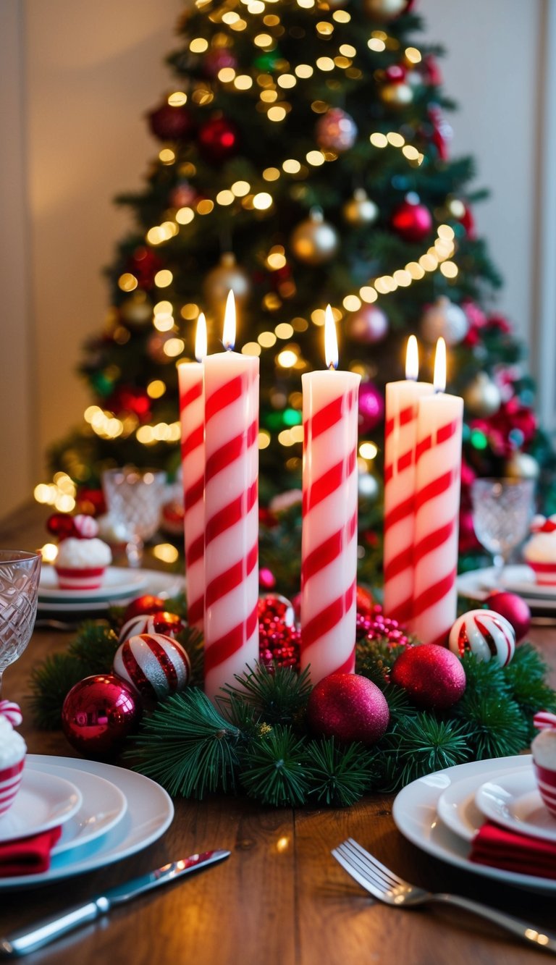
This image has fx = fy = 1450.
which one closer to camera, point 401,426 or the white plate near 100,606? point 401,426
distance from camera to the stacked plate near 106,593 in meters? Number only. 2.08
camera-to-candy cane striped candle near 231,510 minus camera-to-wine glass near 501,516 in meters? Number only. -0.63
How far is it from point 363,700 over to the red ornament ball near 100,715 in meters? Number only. 0.28
